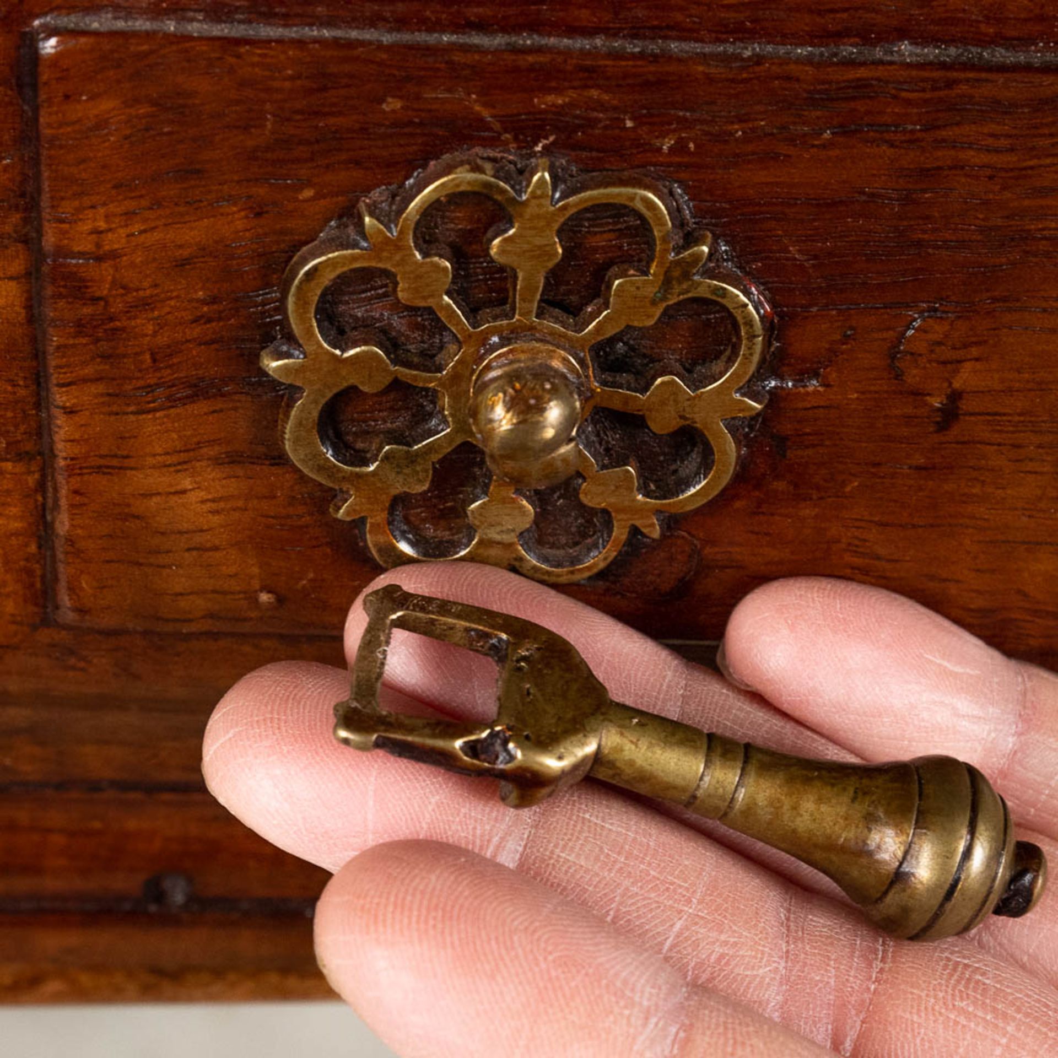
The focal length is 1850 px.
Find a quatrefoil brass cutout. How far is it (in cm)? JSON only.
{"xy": [516, 365], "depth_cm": 16.0}
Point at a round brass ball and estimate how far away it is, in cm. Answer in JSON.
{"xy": [528, 413], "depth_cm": 15.8}
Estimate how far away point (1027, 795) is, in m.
0.187
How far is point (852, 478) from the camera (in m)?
0.174
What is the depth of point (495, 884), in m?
0.152
